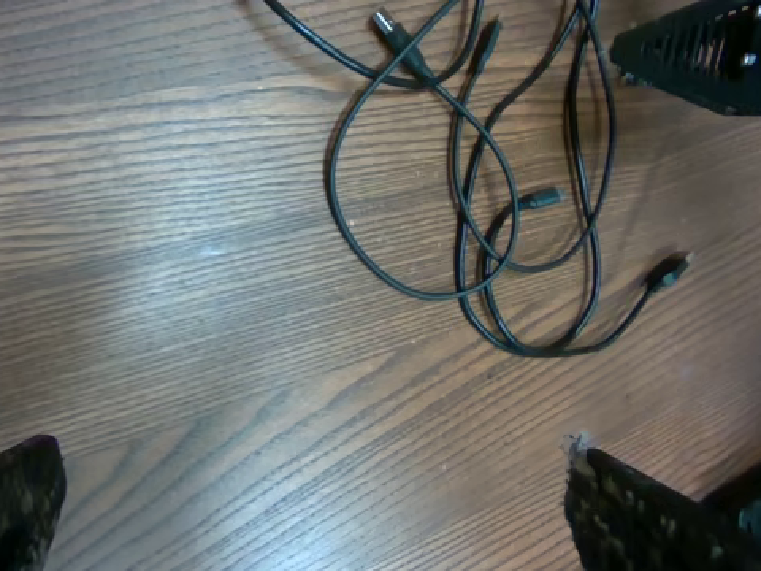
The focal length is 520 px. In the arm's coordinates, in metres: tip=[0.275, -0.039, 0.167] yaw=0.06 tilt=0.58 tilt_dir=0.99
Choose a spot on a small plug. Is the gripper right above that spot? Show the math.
Small plug: pixel (668, 270)
Where the gripper would land: (192, 350)
Error right in the picture ≈ 0.349 m
Error up in the picture ≈ 0.048 m
Picture right, in the arm's axes = (cos(yaw), sin(yaw)) = (cos(0.06), sin(0.06)) = (0.998, 0.060)
Picture up, in the arm's axes = (-sin(yaw), cos(yaw)) = (-0.060, 0.998)
Move = error right * picture right + error up * picture up = 0.349 * (0.998, 0.060) + 0.048 * (-0.060, 0.998) = (0.345, 0.069) m
Target = tip + move = (0.275, -0.039) + (0.345, 0.069) = (0.620, 0.030) m
Length of the move = sqrt(0.345^2 + 0.069^2) = 0.352 m
Lined up (within 0.02 m)? 0.352 >= 0.02, so no
